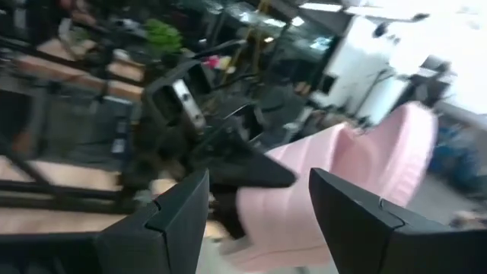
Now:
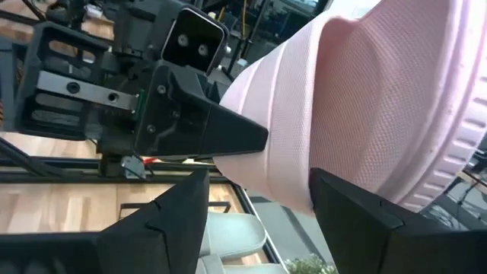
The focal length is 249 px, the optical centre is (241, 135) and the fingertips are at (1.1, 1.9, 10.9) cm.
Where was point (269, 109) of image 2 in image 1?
[298, 168]
